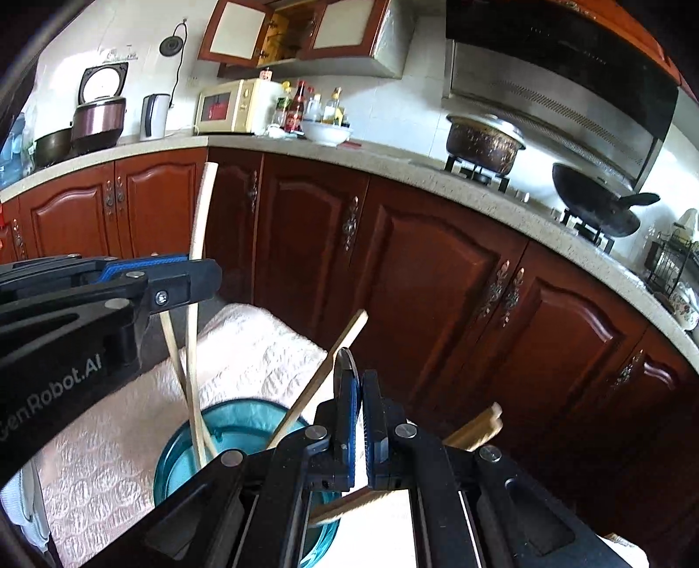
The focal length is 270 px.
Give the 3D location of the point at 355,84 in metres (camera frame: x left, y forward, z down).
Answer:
(-0.014, 0.971, -1.106)

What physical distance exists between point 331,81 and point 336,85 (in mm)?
41

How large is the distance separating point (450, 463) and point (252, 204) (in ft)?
3.166

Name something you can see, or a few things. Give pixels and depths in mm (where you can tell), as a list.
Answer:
- pale pink quilted cloth (109, 459)
- metal spoon (345, 363): 123 mm

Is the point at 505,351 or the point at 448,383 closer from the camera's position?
the point at 505,351

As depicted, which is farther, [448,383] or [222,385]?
[448,383]

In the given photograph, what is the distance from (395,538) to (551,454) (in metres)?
0.743

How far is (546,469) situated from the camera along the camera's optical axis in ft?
2.001

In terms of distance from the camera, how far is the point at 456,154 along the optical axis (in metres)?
0.648

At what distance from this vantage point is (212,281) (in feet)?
0.363

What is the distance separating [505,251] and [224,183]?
0.993 m

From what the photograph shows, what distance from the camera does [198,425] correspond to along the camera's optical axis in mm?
123

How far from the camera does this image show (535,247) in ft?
1.526

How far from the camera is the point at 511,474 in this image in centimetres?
5.6

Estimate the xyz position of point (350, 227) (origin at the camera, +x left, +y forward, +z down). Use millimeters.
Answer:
(5, 694, -220)

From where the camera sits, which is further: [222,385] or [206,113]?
[206,113]

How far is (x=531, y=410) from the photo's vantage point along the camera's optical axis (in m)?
0.594

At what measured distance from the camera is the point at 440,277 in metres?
0.620
